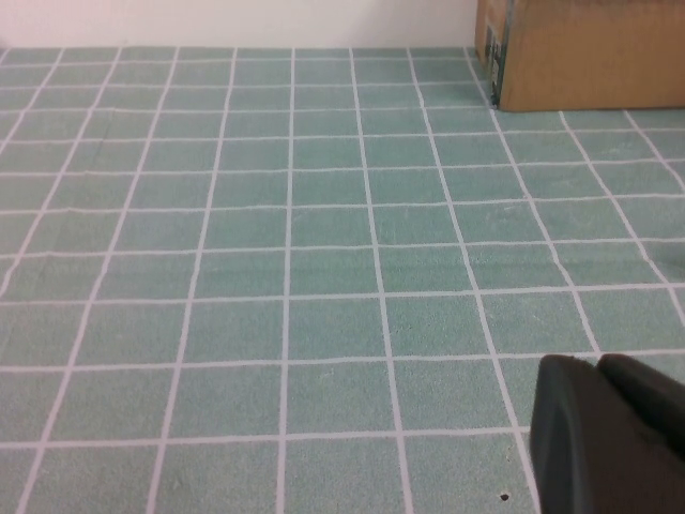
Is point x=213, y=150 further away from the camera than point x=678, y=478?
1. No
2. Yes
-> 2. Yes
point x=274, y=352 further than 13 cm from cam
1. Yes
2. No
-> 1. Yes
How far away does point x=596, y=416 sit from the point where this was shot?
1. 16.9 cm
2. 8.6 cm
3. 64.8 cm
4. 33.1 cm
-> 2. 8.6 cm
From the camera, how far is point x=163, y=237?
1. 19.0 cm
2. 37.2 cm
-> 2. 37.2 cm
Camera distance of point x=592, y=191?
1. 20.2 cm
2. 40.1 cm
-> 2. 40.1 cm
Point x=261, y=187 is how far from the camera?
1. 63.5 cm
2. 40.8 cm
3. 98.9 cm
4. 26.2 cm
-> 2. 40.8 cm
